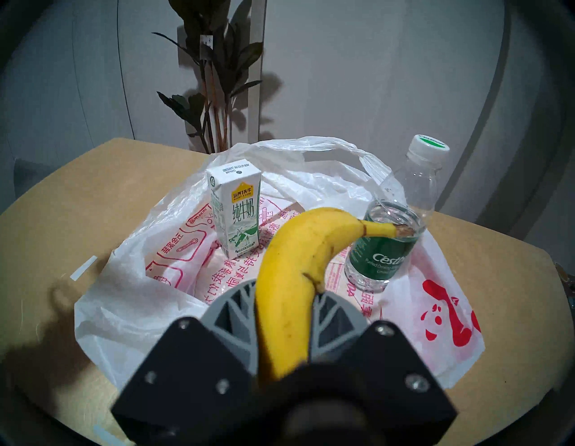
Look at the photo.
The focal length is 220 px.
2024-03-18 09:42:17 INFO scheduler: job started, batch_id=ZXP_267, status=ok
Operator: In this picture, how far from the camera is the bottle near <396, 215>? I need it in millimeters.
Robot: Its depth is about 195 millimetres.
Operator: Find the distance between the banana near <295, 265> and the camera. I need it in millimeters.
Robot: Roughly 102 millimetres from the viewpoint.
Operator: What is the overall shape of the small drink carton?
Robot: A rectangular box
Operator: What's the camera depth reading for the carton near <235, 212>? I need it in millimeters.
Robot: 244 millimetres, roughly.
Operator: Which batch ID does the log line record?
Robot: The log line records the batch ID ZXP_267.
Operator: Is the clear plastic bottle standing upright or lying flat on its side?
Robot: Standing upright, slightly tilted
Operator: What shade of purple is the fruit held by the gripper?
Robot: Yellow
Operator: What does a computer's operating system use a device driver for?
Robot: It uses a device driver to communicate with and control a piece of hardware.
